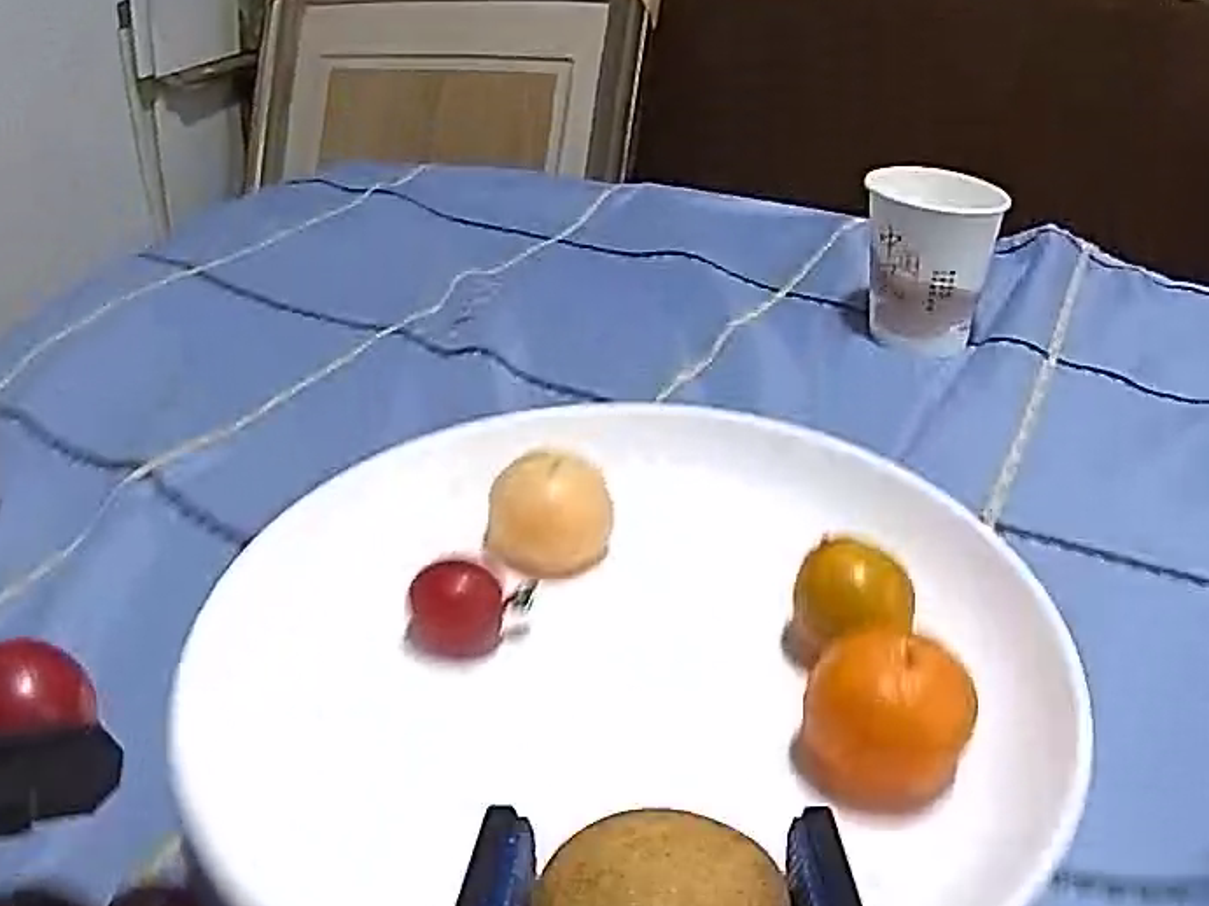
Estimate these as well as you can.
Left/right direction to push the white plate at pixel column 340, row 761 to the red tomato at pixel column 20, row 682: left.
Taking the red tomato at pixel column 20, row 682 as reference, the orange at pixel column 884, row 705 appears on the right side in the photo.
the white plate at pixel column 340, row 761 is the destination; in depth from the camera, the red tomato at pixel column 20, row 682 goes farther
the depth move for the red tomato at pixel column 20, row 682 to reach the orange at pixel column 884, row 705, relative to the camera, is farther
